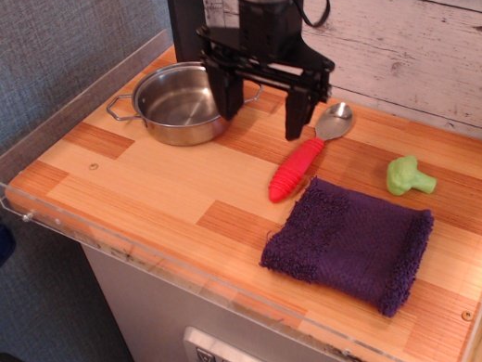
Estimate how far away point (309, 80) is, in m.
0.386
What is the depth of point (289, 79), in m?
0.396
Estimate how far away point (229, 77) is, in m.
0.414
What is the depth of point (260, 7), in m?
0.347
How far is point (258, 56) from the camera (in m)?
0.383
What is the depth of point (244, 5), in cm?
35.0
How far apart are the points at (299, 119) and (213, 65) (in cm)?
7.2
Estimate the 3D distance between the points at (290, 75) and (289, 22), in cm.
3.7
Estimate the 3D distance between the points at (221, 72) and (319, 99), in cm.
7.3
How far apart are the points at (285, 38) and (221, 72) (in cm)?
5.3
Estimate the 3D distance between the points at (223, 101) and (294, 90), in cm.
6.3
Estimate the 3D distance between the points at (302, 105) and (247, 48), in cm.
5.3
